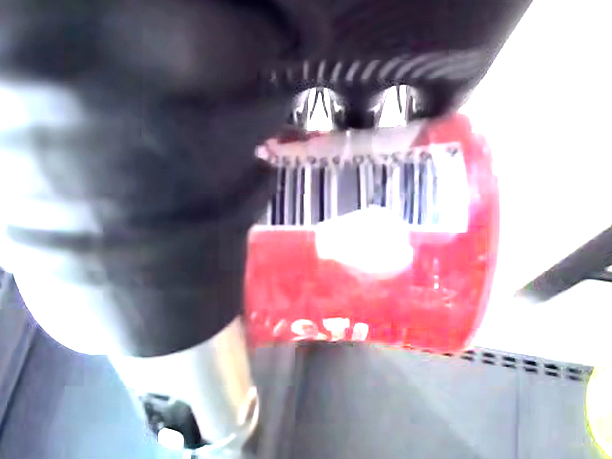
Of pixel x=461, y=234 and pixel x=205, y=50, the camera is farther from pixel x=461, y=234.
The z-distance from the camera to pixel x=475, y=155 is 8 centimeters.
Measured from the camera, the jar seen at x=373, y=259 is 8 centimeters away.
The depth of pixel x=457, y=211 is 8 centimeters.
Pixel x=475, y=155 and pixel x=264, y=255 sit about 5 centimeters from each other.
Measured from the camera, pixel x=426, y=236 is 8 centimeters away.
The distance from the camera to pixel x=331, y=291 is 9 centimeters.
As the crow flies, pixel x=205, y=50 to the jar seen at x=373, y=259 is 6 centimeters.
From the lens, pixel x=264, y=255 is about 9 centimeters away.
